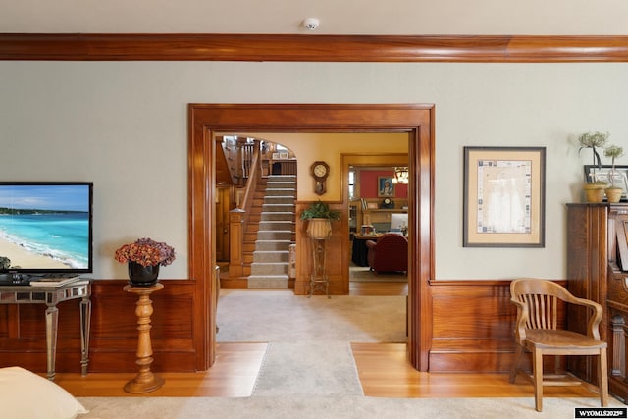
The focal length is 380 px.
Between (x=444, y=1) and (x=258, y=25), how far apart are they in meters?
1.36

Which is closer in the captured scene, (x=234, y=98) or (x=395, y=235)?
(x=234, y=98)

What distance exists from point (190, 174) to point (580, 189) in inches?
130

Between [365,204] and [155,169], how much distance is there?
8891mm

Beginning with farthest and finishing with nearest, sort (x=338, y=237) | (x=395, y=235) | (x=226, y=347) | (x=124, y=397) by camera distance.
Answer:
(x=395, y=235) → (x=338, y=237) → (x=226, y=347) → (x=124, y=397)

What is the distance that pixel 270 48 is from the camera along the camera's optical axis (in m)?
3.18

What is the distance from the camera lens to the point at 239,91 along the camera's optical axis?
325 cm

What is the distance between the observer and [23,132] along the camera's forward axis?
3191 mm

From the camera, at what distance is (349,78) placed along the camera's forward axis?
325cm

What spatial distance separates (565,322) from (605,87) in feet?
6.63

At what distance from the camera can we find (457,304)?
323 cm

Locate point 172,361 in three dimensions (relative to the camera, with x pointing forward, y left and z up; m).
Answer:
(3.21, 1.20, -1.29)

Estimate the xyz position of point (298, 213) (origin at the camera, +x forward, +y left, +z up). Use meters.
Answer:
(6.40, 0.26, -0.07)

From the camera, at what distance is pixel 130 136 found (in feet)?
10.6

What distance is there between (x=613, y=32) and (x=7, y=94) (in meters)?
4.99

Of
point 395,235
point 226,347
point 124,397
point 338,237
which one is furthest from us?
point 395,235

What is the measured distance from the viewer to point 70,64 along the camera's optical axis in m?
3.21

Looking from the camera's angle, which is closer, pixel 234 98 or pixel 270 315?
pixel 234 98

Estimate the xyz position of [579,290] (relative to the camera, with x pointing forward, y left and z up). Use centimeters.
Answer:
(309, -216, -66)

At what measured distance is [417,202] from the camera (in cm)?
326

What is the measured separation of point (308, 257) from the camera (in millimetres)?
6430

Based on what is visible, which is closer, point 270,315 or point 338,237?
point 270,315

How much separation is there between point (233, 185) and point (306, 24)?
22.4 feet
